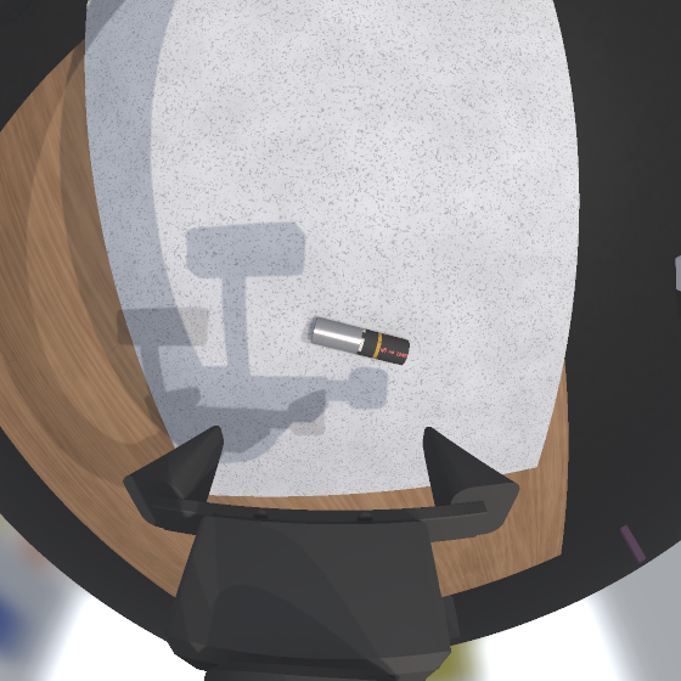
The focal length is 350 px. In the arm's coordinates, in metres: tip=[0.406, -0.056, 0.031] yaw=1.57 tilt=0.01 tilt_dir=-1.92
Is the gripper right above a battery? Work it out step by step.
Battery: pixel (360, 341)
Where the gripper would land: (330, 343)
Error right in the picture ~ 0.021 m
Error up in the picture ~ 0.010 m
Picture right, in the arm's axes = (cos(yaw), sin(yaw)) = (cos(1.57), sin(1.57)) = (0.001, 1.000)
Picture up, in the arm's axes = (-sin(yaw), cos(yaw)) = (-1.000, 0.001)
Move = error right * picture right + error up * picture up = 0.021 * (0.001, 1.000) + 0.010 * (-1.000, 0.001) = (-0.010, 0.021) m
New position = tip + move = (0.406, -0.056) + (-0.010, 0.021) = (0.396, -0.035) m
Length of the move = sqrt((-0.010)**2 + 0.021**2) = 0.023 m
Lined up (within 0.02 m)? 0.023 >= 0.02, so no
